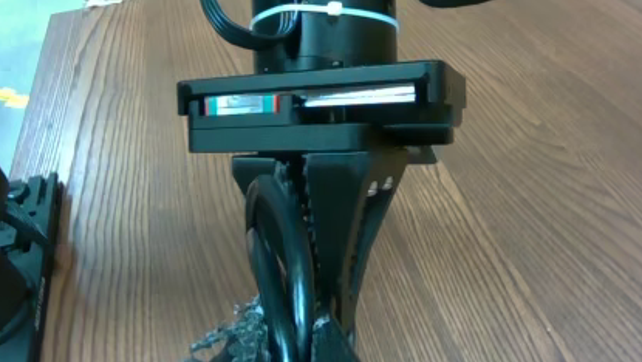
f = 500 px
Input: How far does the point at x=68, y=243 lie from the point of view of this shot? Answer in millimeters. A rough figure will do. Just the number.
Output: 443
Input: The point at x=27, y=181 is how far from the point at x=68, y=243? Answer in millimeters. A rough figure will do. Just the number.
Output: 87
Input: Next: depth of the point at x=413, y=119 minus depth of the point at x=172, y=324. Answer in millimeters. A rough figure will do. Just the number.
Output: -220
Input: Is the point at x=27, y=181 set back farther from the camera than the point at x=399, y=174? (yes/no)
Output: Yes
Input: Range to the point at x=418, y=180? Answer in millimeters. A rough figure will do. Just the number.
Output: 476
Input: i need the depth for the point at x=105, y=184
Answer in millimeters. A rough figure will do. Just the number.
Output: 492
